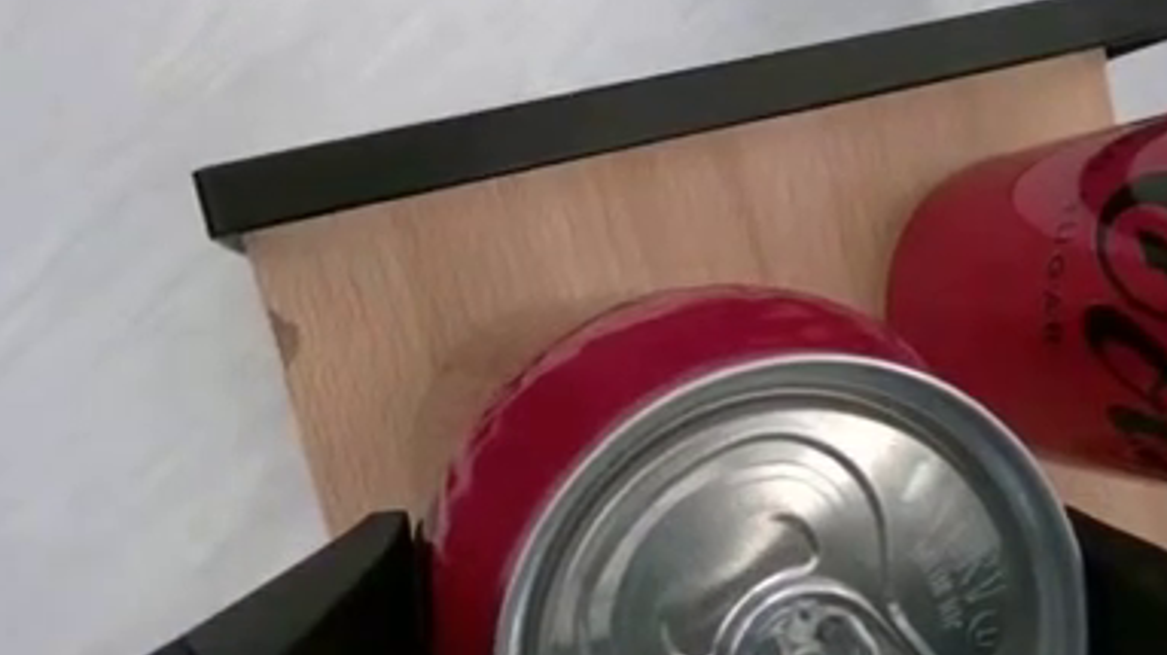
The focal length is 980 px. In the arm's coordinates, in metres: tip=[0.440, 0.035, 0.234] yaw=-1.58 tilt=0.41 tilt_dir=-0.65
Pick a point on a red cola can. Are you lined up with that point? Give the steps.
Red cola can: pixel (760, 641)
Going straight down, the gripper lands at: (720, 575)
Error right in the picture: about -0.006 m, ignoring height (the point only appears right of the landing spot because of the viewpoint)
Error up in the picture: about 0.000 m
Picture right, in the arm's axes = (cos(yaw), sin(yaw)) = (cos(-1.58), sin(-1.58)) = (-0.009, -1.000)
Picture up, in the arm's axes = (-sin(yaw), cos(yaw)) = (1.000, -0.009)
Move = error right * picture right + error up * picture up = -0.006 * (-0.009, -1.000) + 0.000 * (1.000, -0.009) = (0.000, 0.006) m
Target = tip + move = (0.440, 0.035) + (0.000, 0.006) = (0.440, 0.041) m
Length of the move = sqrt(0.000^2 + 0.006^2) = 0.006 m
Lined up (within 0.02 m)? 0.006 < 0.02, so yes
